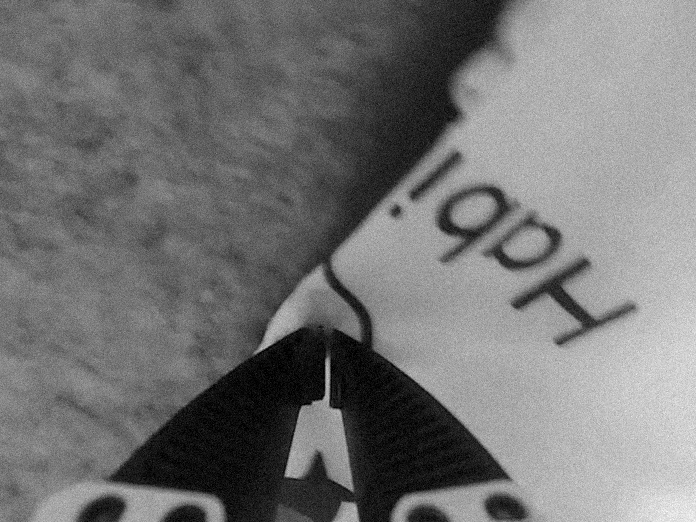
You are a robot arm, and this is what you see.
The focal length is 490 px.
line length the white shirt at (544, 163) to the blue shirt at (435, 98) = 3.1 centimetres.
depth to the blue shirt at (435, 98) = 11.7 centimetres.
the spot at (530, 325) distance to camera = 12.7 centimetres.
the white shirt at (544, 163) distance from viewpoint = 11.9 centimetres.
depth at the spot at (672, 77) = 11.3 centimetres.
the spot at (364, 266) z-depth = 12.5 centimetres.
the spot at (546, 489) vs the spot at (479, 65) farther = The spot at (546, 489).
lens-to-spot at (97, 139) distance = 12.6 centimetres.
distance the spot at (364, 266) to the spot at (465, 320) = 3.0 centimetres.
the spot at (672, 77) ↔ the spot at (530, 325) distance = 6.7 centimetres.
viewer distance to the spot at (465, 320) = 12.8 centimetres.
